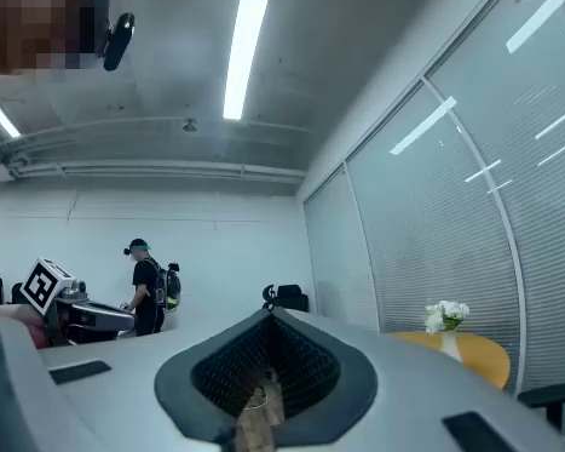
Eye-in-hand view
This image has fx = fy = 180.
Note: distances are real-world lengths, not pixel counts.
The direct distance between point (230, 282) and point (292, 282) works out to 0.91 metres.
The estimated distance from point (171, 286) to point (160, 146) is 2.34 metres.
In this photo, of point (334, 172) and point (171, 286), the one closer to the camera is point (171, 286).
